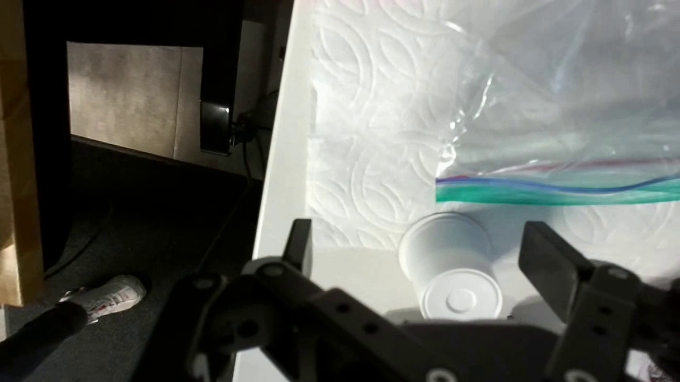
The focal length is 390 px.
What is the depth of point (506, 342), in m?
0.089
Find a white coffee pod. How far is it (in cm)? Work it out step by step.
Pixel: (451, 265)
Endpoints: (407, 279), (490, 259)
Size in pixels = √((490 - 407)² + (279 - 259)²) = 85 px
True size ≈ 4.4 cm
Distance = focal length · true size / size in pixels = 390 · 4.4 / 85 = 20.2 cm
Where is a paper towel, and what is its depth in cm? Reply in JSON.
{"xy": [366, 159], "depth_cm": 21.2}
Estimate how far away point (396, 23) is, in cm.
19.1
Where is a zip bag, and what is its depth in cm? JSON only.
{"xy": [574, 127], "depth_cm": 19.9}
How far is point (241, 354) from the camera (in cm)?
26.4
